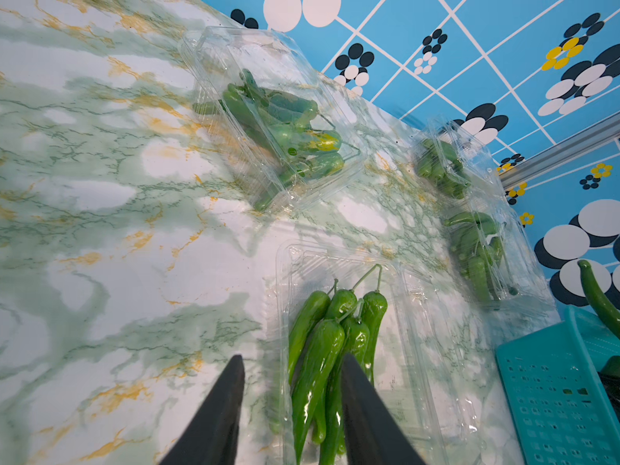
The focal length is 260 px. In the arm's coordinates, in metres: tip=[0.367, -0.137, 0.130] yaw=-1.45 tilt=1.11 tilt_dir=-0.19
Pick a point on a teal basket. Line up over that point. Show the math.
Teal basket: at (570, 434)
Where the gripper would land: (197, 379)
Error right in the image ≈ 0.388 m
Error up in the image ≈ -0.045 m
Image right, in the arm's axes = (cos(yaw), sin(yaw)) = (cos(-1.45), sin(-1.45)) = (0.121, -0.993)
Image up, in the arm's axes = (-sin(yaw), cos(yaw)) = (0.993, 0.121)
Move = error right × image right + error up × image up = 0.388 × (0.121, -0.993) + (-0.045) × (0.993, 0.121) = (0.002, -0.391) m
New position = tip + move = (0.367, -0.137) + (0.002, -0.391) = (0.369, -0.528) m
Distance to move = √(0.002² + (-0.391)²) = 0.391 m
Lined up to begin with (within 0.02 m)? 0.391 ≥ 0.02, so no
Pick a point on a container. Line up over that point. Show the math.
Container: at (292, 104)
Where the gripper would land: (197, 379)
Error right in the image ≈ 0.041 m
Error up in the image ≈ 0.237 m
Image right, in the arm's axes = (cos(yaw), sin(yaw)) = (cos(-1.45), sin(-1.45)) = (0.121, -0.993)
Image up, in the arm's axes = (-sin(yaw), cos(yaw)) = (0.993, 0.121)
Move = error right × image right + error up × image up = 0.041 × (0.121, -0.993) + 0.237 × (0.993, 0.121) = (0.240, -0.012) m
New position = tip + move = (0.367, -0.137) + (0.240, -0.012) = (0.607, -0.149) m
Distance to move = √(0.240² + (-0.012)²) = 0.240 m
Lined up to begin with (within 0.02 m)? 0.240 ≥ 0.02, so no
